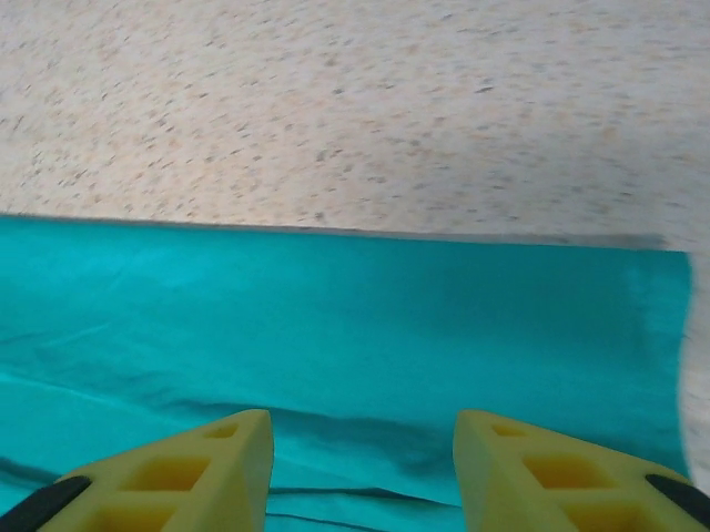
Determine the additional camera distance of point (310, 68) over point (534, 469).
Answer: 159mm.
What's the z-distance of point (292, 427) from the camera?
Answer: 196mm.
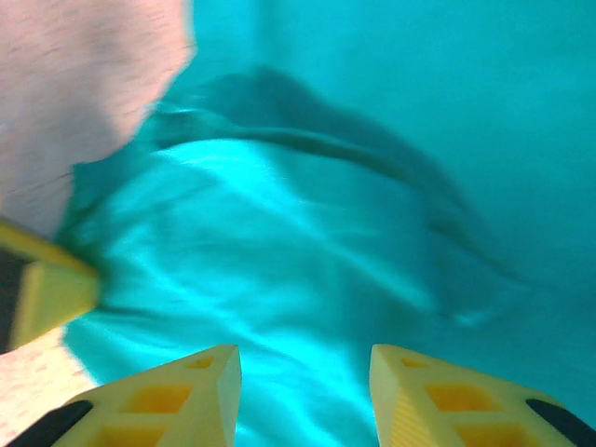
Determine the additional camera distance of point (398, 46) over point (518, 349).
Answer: 28mm.
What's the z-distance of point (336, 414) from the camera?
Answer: 147mm.
